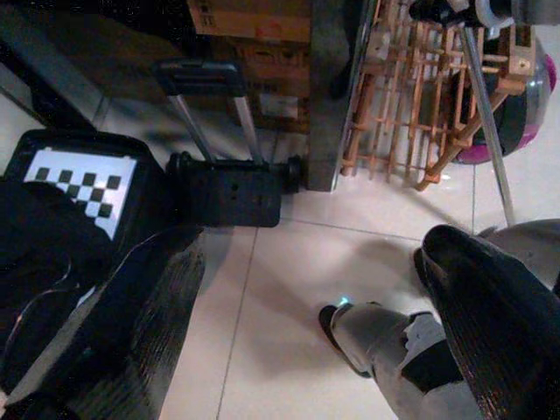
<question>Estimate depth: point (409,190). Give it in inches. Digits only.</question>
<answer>34.8</answer>
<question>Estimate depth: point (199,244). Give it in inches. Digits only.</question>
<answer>3.7</answer>
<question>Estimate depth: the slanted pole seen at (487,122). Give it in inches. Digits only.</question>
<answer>22.9</answer>
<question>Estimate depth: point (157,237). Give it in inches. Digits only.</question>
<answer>3.4</answer>
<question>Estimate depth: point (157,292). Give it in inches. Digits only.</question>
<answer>2.6</answer>
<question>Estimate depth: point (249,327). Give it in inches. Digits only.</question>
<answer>32.2</answer>
